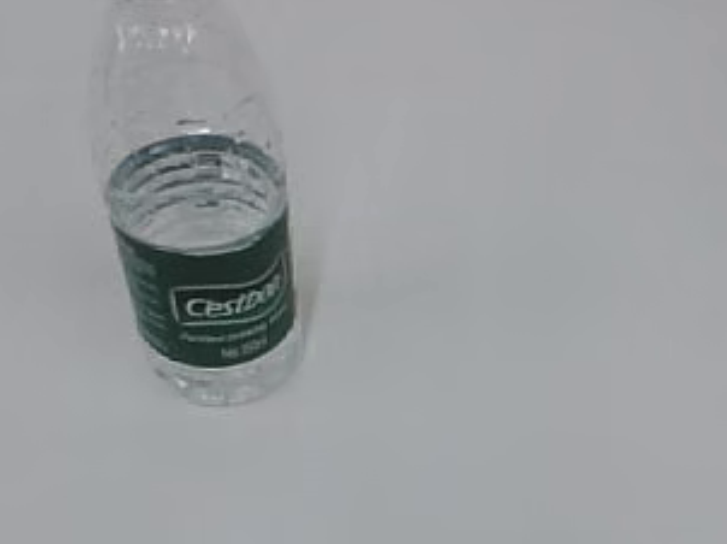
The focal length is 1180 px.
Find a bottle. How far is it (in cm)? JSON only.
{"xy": [186, 140], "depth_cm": 35.4}
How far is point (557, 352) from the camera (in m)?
0.458
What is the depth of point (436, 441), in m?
0.429
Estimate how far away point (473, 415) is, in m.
0.437
